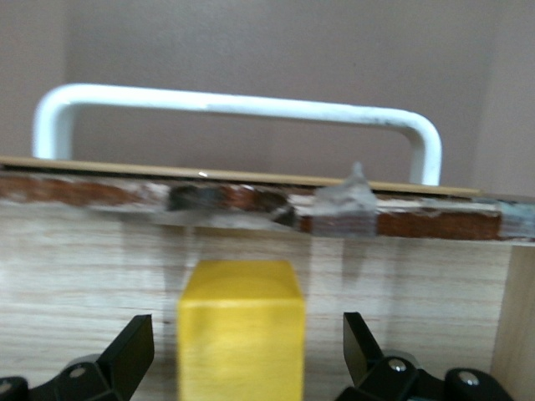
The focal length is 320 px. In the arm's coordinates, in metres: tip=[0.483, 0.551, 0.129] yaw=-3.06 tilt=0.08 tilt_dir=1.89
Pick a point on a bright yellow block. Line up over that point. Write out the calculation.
Bright yellow block: pixel (240, 307)
Spot straight below the gripper: (248, 319)
Error right in the picture ≈ -0.001 m
Error up in the picture ≈ 0.028 m
Picture right, in the arm's axes = (cos(yaw), sin(yaw)) = (cos(-3.06), sin(-3.06)) = (-0.997, -0.082)
Picture up, in the arm's axes = (-sin(yaw), cos(yaw)) = (0.082, -0.997)
Move = error right × picture right + error up × picture up = -0.001 × (-0.997, -0.082) + 0.028 × (0.082, -0.997) = (0.003, -0.028) m
New position = tip + move = (0.483, 0.551) + (0.003, -0.028) = (0.486, 0.523) m
Length of the move = √(0.003² + (-0.028)²) = 0.028 m
Lined up before moving (within 0.02 m)? 0.028 ≥ 0.02, so no
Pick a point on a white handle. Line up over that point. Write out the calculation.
White handle: pixel (56, 110)
Spot straight below the gripper: (248, 319)
Error right in the picture ≈ -0.072 m
Error up in the picture ≈ 0.102 m
Picture right, in the arm's axes = (cos(yaw), sin(yaw)) = (cos(-3.06), sin(-3.06)) = (-0.997, -0.082)
Picture up, in the arm's axes = (-sin(yaw), cos(yaw)) = (0.082, -0.997)
Move = error right × picture right + error up × picture up = -0.072 × (-0.997, -0.082) + 0.102 × (0.082, -0.997) = (0.080, -0.096) m
New position = tip + move = (0.483, 0.551) + (0.080, -0.096) = (0.563, 0.455) m
Length of the move = √(0.080² + (-0.096)²) = 0.125 m
Lined up before moving (within 0.02 m)? 0.125 ≥ 0.02, so no
